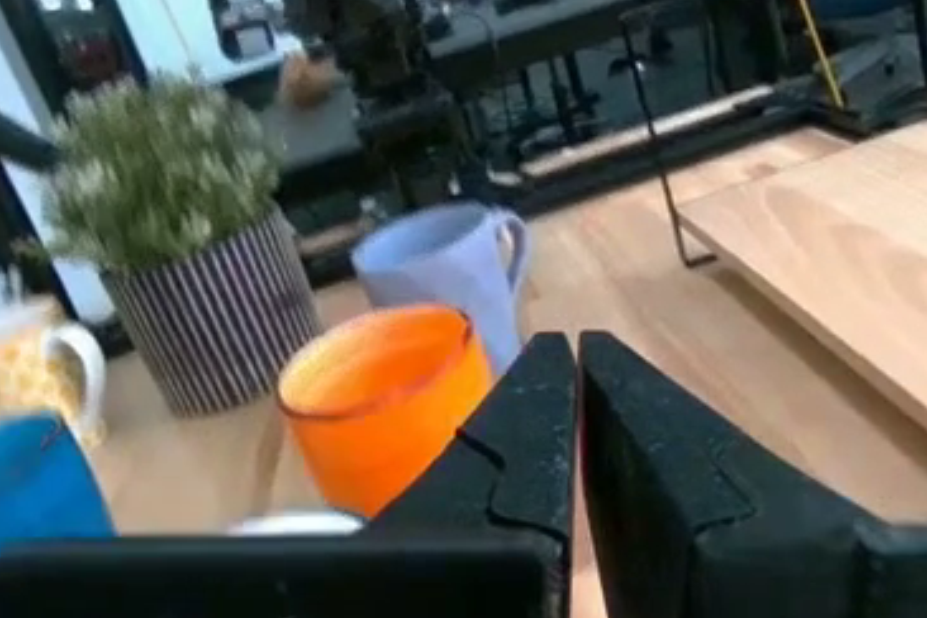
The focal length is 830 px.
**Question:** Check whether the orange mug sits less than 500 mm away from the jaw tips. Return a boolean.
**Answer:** True

